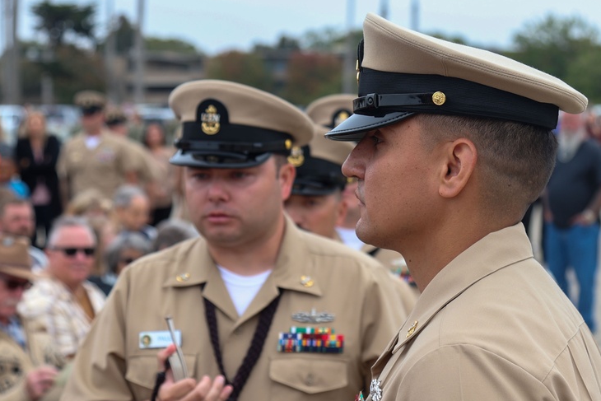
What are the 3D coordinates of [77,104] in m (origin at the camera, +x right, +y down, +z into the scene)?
(-2.50, -1.07, 10.84)

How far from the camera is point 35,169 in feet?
35.5

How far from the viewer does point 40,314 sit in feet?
17.5

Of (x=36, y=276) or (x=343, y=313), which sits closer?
(x=343, y=313)

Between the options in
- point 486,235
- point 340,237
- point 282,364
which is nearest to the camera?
point 486,235

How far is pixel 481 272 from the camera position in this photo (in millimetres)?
1638

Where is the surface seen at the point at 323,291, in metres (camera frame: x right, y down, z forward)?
(0.07, 0.28, 2.96)

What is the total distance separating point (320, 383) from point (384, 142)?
1262mm

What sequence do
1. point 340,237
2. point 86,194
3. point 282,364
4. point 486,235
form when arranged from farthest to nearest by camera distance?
point 86,194 → point 340,237 → point 282,364 → point 486,235

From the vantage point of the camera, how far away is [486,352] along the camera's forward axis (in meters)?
1.43

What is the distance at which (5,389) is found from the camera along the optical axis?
4785 millimetres

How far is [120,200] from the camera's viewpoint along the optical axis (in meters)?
8.28

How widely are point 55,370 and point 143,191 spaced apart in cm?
562

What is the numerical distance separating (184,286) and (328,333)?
18.3 inches

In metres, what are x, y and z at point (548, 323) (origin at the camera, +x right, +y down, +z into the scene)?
(0.40, 0.20, 1.56)

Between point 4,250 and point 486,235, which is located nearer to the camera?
point 486,235

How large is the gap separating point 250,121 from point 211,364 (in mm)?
822

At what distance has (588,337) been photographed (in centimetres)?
175

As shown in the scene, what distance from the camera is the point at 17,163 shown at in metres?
10.9

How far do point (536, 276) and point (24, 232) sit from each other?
6.56 metres

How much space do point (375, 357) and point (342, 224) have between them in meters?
2.02

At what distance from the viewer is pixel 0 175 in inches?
388

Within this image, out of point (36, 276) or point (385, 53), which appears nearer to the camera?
point (385, 53)
